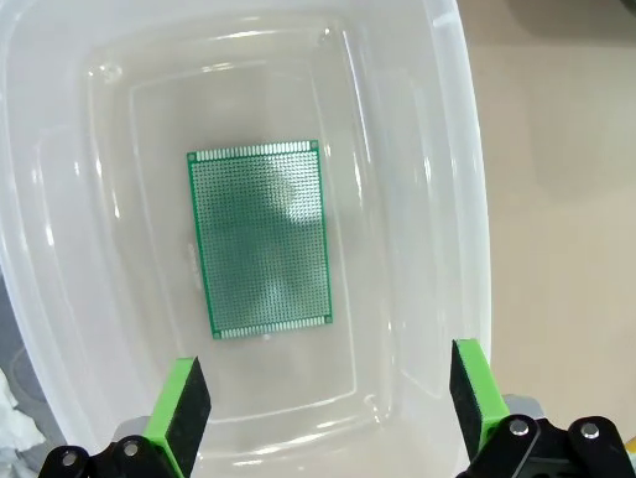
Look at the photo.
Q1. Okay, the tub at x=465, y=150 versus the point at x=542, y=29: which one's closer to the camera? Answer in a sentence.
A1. Comparing the tub at x=465, y=150 and the point at x=542, y=29, the smaller distance from the camera belongs to the tub at x=465, y=150.

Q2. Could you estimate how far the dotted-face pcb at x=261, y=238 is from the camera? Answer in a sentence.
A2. The dotted-face pcb at x=261, y=238 is at a depth of 28.1cm.

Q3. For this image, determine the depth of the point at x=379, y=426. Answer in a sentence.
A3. Seen from the camera, the point at x=379, y=426 lies at a depth of 32.9cm.

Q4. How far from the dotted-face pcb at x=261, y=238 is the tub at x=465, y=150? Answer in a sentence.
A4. The estimated distance from the dotted-face pcb at x=261, y=238 to the tub at x=465, y=150 is 14.2cm.

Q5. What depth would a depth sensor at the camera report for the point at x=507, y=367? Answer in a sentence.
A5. The range from the camera to the point at x=507, y=367 is 34.3cm.

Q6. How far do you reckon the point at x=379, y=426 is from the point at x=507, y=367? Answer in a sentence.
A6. Taking depth into account, the point at x=379, y=426 and the point at x=507, y=367 are 11.8cm apart.

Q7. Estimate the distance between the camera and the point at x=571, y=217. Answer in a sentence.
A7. The distance between the lens and the point at x=571, y=217 is 32.6cm.

